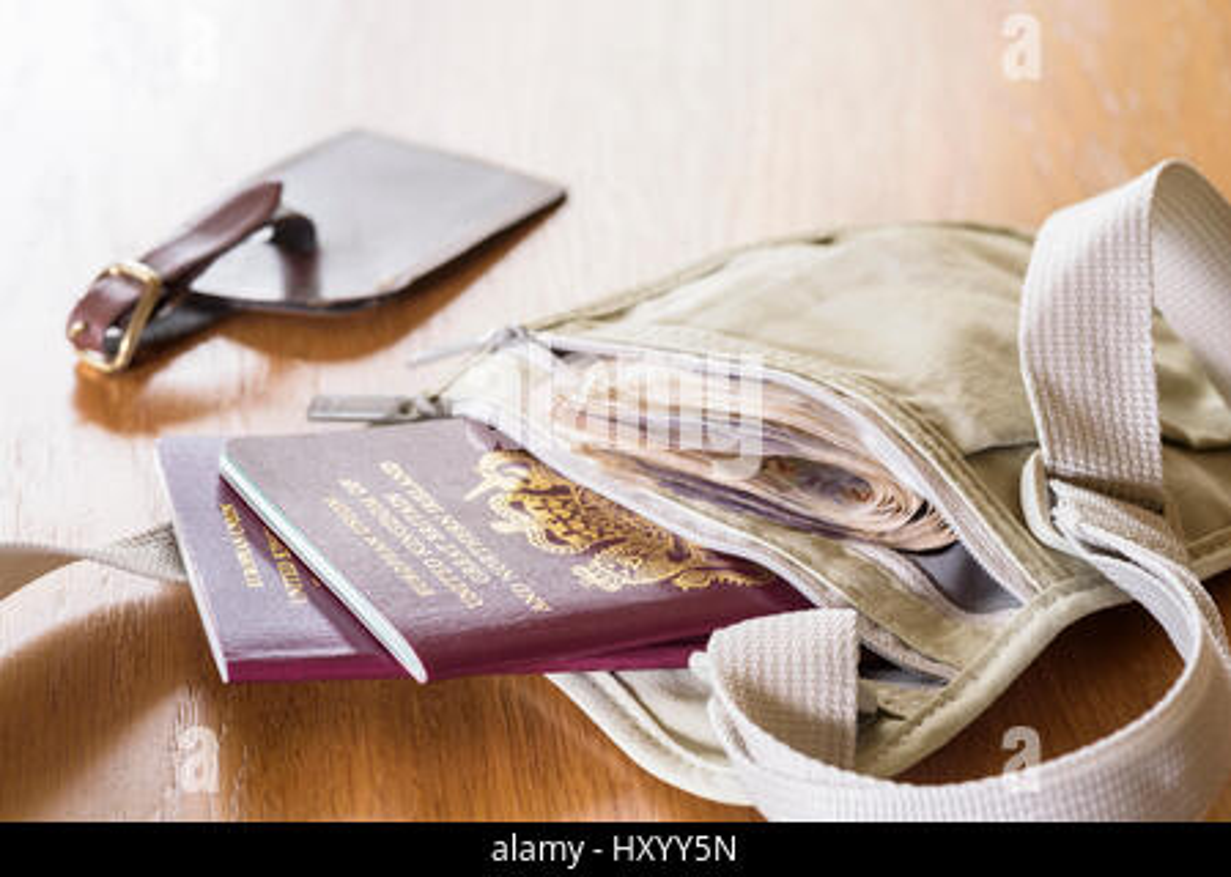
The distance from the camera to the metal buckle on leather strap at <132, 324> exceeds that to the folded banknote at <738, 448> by 85mm.
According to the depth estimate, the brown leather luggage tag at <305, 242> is 586mm from the camera.
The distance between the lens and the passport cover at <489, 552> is 441mm.
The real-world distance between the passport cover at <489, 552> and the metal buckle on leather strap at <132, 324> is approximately 133mm.
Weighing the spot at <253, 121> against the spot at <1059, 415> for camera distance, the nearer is the spot at <1059, 415>.
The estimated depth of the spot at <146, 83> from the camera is 679mm.
